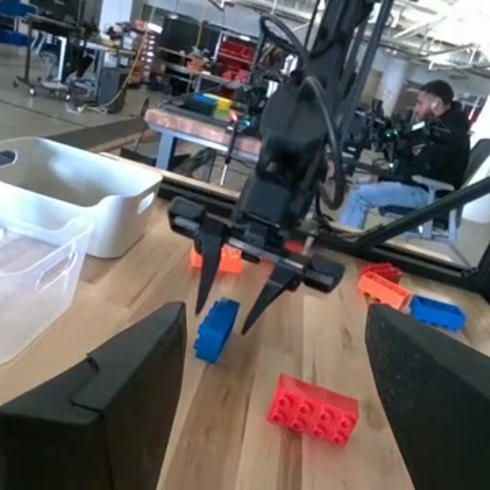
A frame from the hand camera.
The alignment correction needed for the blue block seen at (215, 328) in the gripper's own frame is 0.035 m left and 0.134 m down.
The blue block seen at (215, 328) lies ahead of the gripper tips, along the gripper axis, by 0.228 m.
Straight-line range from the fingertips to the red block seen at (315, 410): 0.240 m.
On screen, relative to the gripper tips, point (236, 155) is higher.
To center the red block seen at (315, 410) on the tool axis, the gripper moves 0.042 m right and 0.167 m down.
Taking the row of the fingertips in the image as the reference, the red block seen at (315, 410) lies below it.
